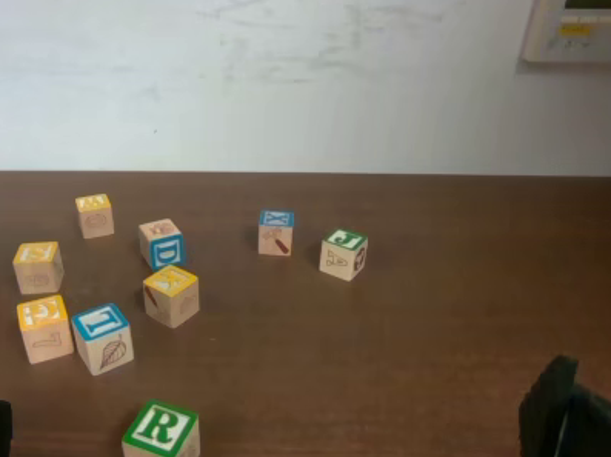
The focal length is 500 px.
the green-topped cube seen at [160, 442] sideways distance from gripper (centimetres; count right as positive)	-4.1
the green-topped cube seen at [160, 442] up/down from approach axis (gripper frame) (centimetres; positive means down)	12.9
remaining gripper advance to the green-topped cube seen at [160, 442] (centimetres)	11.1
